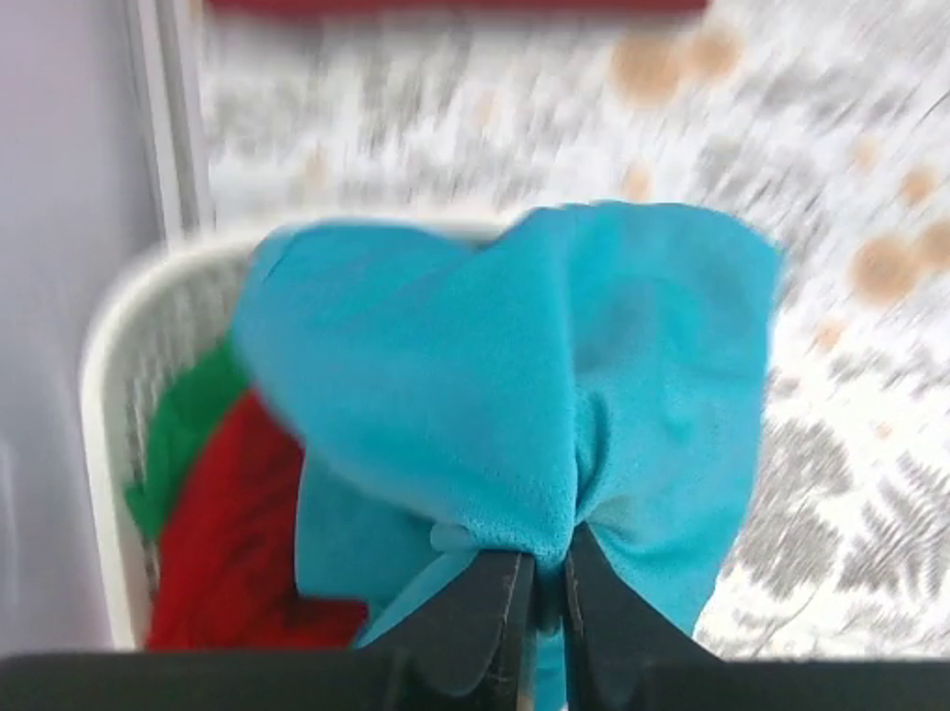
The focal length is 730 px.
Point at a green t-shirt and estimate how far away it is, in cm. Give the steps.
Pixel: (187, 425)
Edges: (153, 414), (203, 444)
Apparent size = √((203 - 153)² + (444 - 414)²) = 58 px
Physical size ≈ 2.7 cm
Depth = focal length · physical size / apparent size = 730 · 2.7 / 58 = 34.0 cm
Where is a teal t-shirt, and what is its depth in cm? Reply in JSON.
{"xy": [528, 367], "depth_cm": 14.0}
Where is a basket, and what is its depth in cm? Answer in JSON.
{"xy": [110, 389], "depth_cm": 32.2}
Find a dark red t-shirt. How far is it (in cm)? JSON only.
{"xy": [241, 536], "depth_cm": 32.2}
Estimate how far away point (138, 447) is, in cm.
33.3
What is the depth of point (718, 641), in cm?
42.8
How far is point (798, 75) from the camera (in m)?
0.421
